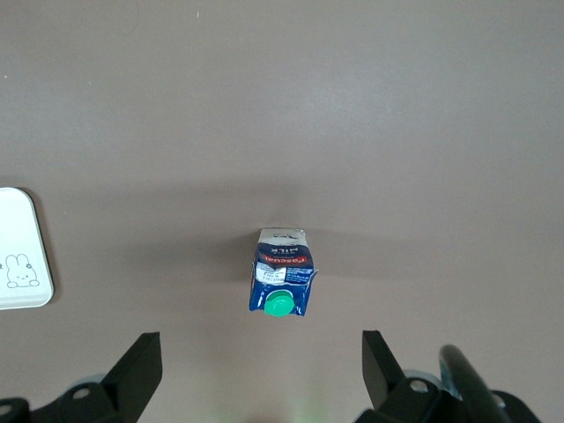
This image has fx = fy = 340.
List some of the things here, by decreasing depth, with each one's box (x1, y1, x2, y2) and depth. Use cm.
white plastic tray: [0, 188, 54, 309], 61.2 cm
blue milk carton: [249, 228, 316, 317], 39.0 cm

